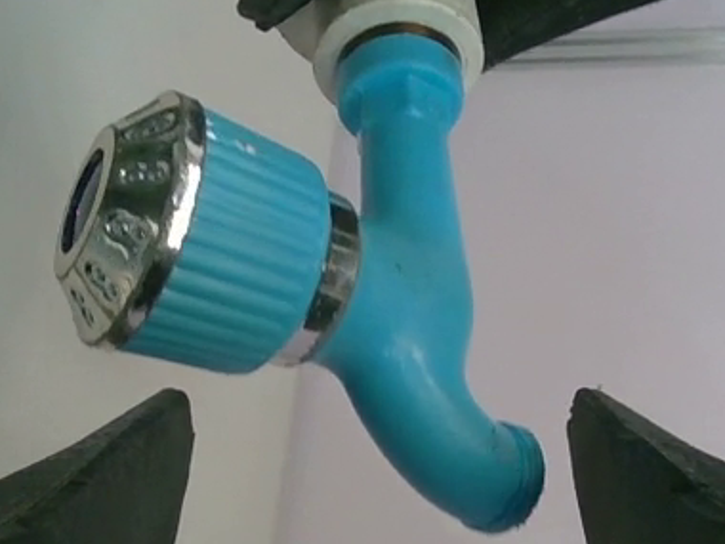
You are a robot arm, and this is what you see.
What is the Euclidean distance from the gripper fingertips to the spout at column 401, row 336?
The spout at column 401, row 336 is 3.3 cm away.
